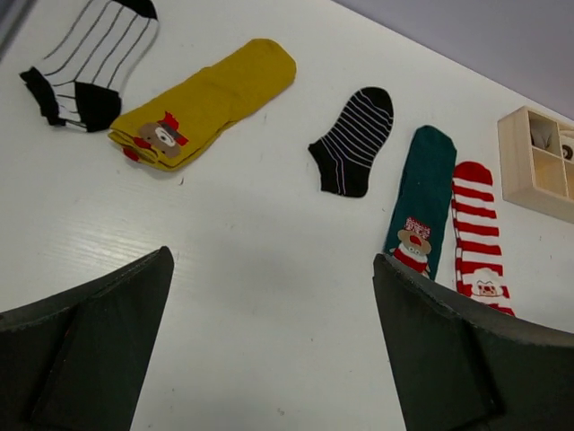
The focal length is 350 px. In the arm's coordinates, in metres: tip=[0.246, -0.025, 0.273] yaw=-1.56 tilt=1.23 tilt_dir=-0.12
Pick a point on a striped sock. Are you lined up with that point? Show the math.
Striped sock: at (343, 154)
Going straight down, the gripper lands at: (195, 305)
Gap right in the picture: about 0.183 m
Gap up in the picture: about 0.215 m
Picture right, in the arm's axes = (cos(yaw), sin(yaw)) = (cos(-1.56), sin(-1.56)) = (0.011, -1.000)
Picture up, in the arm's axes = (-sin(yaw), cos(yaw)) = (1.000, 0.011)
Move = gap right * picture right + gap up * picture up = 0.183 * (0.011, -1.000) + 0.215 * (1.000, 0.011) = (0.217, -0.181) m
New position = tip + move = (0.246, -0.025) + (0.217, -0.181) = (0.463, -0.206) m
Length of the move = sqrt(0.217^2 + (-0.181)^2) = 0.283 m
Lined up (within 0.02 m)? 0.283 >= 0.02, so no
